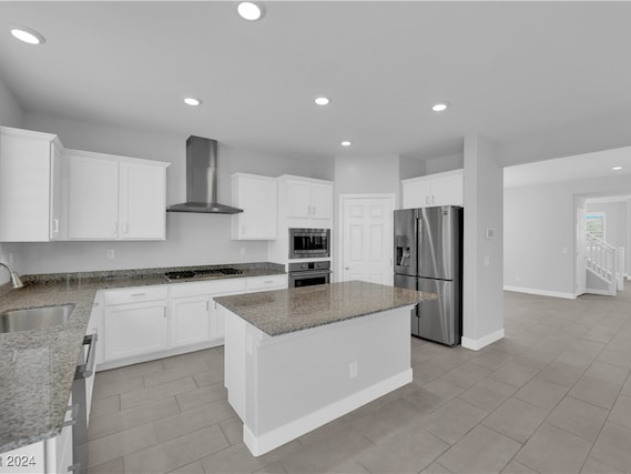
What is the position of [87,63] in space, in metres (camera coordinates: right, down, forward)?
(-1.67, -1.27, 2.31)

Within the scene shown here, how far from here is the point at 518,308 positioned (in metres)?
5.68

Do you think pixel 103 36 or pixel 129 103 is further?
pixel 129 103

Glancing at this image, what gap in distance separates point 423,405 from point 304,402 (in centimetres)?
102

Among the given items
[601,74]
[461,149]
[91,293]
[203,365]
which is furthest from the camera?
[461,149]

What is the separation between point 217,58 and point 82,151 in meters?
2.01

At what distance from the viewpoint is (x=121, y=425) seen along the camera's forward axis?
231 cm

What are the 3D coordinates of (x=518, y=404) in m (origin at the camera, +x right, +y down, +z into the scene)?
(1.69, 1.39, 2.48)

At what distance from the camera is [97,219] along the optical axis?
3.32m

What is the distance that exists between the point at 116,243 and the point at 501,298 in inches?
197

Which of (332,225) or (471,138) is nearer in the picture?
(471,138)

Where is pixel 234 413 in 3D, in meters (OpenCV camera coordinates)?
(-0.63, 1.39, 2.43)

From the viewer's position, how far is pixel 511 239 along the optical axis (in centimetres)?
746

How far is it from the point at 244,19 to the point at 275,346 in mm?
2026

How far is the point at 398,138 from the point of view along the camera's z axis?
12.8 feet

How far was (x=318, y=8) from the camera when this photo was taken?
66.7 inches

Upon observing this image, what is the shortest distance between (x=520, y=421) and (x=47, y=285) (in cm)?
446

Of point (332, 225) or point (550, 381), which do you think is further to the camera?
point (332, 225)

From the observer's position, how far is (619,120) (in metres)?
2.99

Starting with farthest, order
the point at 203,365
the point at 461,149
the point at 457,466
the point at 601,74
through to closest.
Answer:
the point at 461,149 → the point at 203,365 → the point at 601,74 → the point at 457,466

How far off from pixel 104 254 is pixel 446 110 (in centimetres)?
408

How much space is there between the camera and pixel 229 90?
2716 mm

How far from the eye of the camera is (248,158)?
4.62 meters
